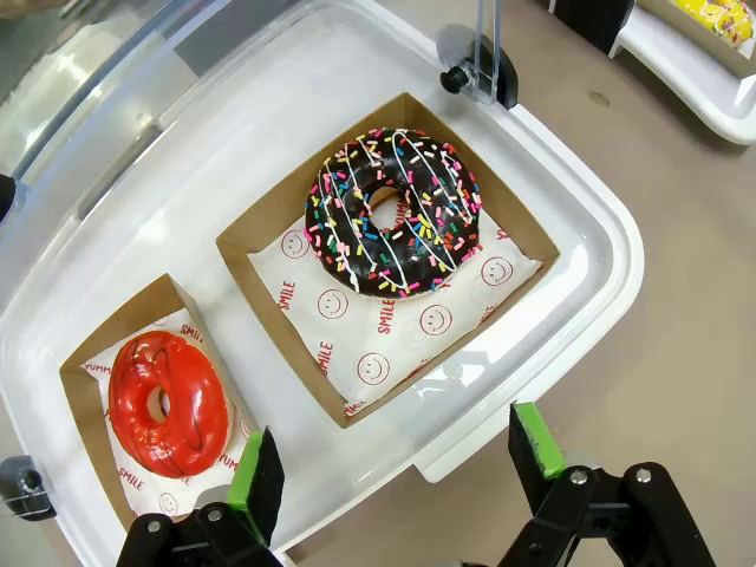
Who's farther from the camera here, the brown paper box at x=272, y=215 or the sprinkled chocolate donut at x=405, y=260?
the brown paper box
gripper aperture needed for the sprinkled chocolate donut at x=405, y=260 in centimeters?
9.0cm
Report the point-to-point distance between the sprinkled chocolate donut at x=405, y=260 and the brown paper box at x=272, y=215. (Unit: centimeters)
8.7cm
